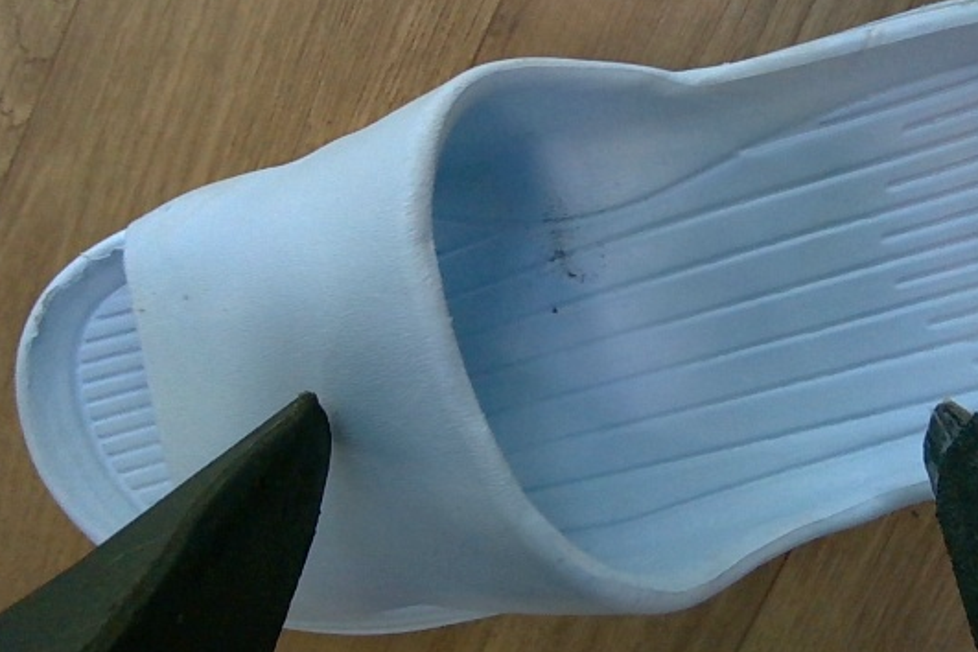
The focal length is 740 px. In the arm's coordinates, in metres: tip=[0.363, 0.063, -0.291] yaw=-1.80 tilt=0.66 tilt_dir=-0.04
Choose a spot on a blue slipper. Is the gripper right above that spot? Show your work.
Blue slipper: at (702, 310)
Spot straight below the gripper: (625, 399)
Error right in the image ≈ 0.015 m
Error up in the image ≈ 0.017 m
Image right, in the arm's axes = (cos(yaw), sin(yaw)) = (cos(-1.80), sin(-1.80)) = (-0.227, -0.974)
Image up, in the arm's axes = (-sin(yaw), cos(yaw)) = (0.974, -0.227)
Move = error right × image right + error up × image up = 0.015 × (-0.227, -0.974) + 0.017 × (0.974, -0.227) = (0.013, -0.018) m
Target = tip + move = (0.363, 0.063) + (0.013, -0.018) = (0.376, 0.045) m
Length of the move = √(0.013² + (-0.018)²) = 0.022 m
Lined up (within 0.02 m)? 0.022 ≥ 0.02, so no
